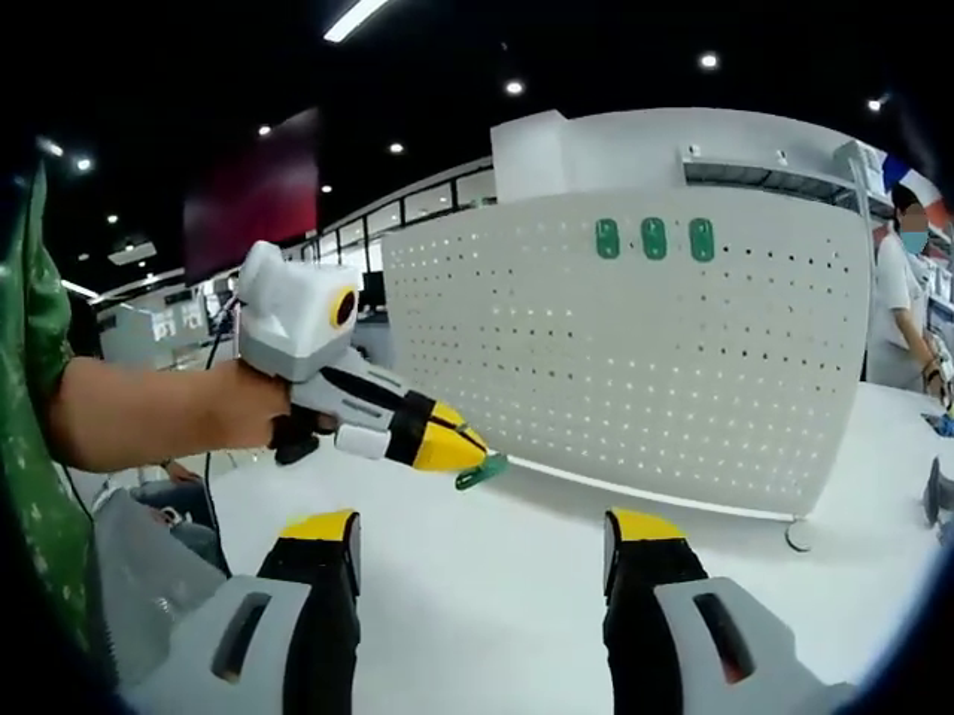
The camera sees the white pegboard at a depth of 0.264 m.
